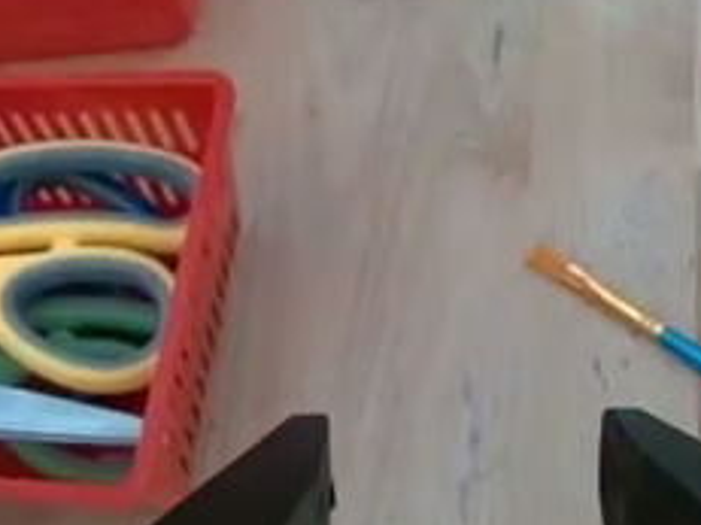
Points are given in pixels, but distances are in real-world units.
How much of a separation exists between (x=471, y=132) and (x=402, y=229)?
0.127 feet

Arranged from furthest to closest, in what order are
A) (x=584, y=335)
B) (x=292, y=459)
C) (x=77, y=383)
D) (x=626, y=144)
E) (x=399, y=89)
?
(x=399, y=89) → (x=626, y=144) → (x=584, y=335) → (x=77, y=383) → (x=292, y=459)

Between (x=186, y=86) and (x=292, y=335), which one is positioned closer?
(x=186, y=86)

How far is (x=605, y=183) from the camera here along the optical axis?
28.2cm

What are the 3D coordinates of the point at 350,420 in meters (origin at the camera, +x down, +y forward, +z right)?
(0.042, 0.265, 0.000)

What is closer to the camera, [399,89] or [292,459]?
[292,459]

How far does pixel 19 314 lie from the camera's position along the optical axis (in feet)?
0.80

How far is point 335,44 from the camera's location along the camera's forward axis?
32.6cm

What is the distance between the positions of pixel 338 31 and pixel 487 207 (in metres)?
0.09

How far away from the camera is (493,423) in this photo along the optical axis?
25.6 centimetres

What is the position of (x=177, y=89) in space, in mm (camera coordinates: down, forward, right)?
(-45, 257, -45)

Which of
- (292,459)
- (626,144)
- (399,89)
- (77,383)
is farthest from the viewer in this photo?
(399,89)

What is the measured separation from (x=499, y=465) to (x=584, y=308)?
1.95 inches

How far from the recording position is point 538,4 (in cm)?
31.6

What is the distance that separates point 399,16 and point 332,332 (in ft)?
0.37

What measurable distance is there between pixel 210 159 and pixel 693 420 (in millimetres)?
137

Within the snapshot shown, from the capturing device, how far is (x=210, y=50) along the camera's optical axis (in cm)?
33.5

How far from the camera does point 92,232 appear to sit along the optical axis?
256 mm

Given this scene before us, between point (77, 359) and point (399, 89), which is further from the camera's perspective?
point (399, 89)

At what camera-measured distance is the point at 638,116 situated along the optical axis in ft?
0.95

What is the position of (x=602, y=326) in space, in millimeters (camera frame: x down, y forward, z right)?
(17, 263, 68)

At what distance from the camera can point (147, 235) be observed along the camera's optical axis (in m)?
0.26

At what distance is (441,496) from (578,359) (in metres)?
0.05
